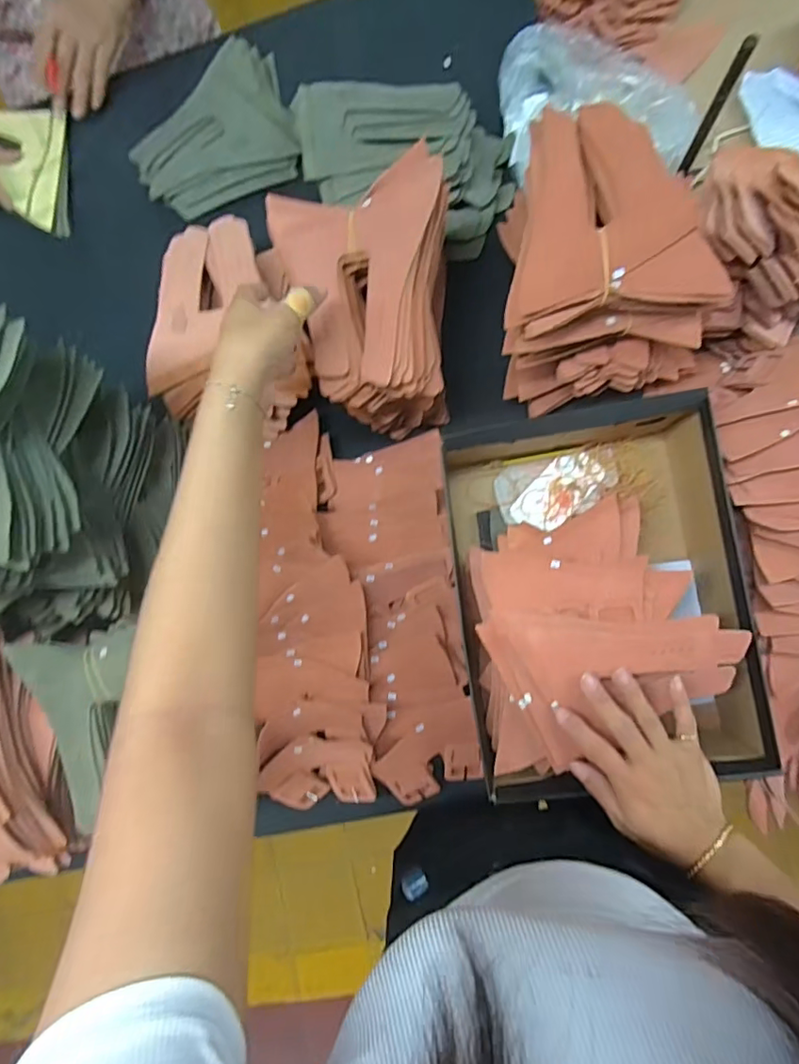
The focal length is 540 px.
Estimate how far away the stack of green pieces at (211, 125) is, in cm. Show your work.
Edge pixels: (130, 161), (281, 98)
True size ≈ 20.5 cm
Size in the image = sqrt((281 - 130)^2 + (161 - 98)^2) = 164 px
Depth = focal length * true size / size in the image = 540 * 20.5 / 164 = 67.5 cm
